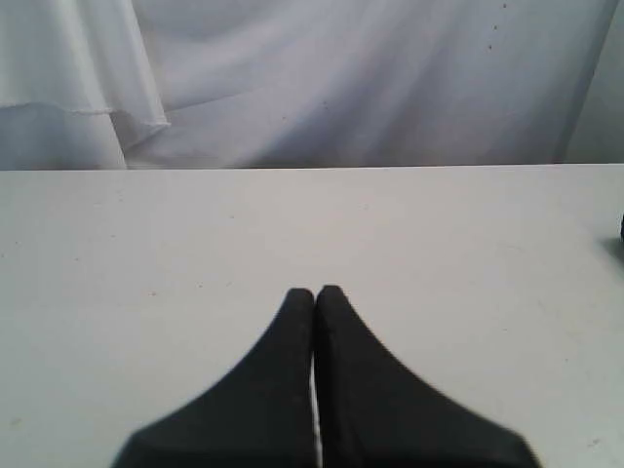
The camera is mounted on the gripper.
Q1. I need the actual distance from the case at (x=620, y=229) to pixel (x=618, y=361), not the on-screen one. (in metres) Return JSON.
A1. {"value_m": 0.216}

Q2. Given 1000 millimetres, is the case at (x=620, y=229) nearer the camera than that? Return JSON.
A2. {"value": true}

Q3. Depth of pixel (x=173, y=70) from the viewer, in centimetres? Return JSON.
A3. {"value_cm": 80.0}

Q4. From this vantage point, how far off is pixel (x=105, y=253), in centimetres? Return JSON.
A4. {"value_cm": 51.4}

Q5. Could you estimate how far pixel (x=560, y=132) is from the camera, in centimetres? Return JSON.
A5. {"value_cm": 87.8}

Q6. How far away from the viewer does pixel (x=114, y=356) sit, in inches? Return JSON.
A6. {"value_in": 15.1}

